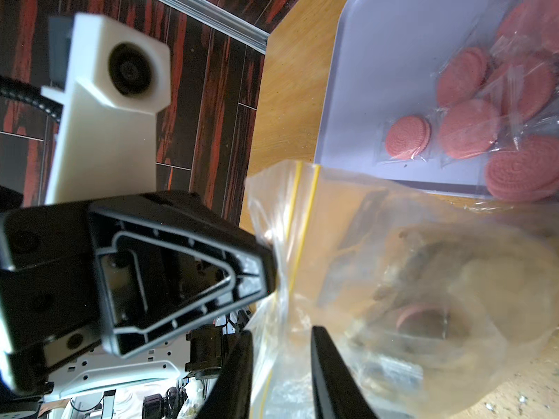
Q1. depth from camera for the spot at pixel 473,37
A1. roughly 212 millimeters

Q2. i need the depth for the spot at pixel 335,349
A2. roughly 81 millimeters

Q3. Which is closer to where the photo was taken from, the spot at pixel 140,376 or the spot at pixel 215,172?
A3. the spot at pixel 140,376

Q4. How far is the spot at pixel 137,87 from me, looking through this camera?
A4. roughly 104 millimeters

Q5. How far is the spot at pixel 335,349 located from the spot at pixel 532,394?
A5. roughly 186 millimeters

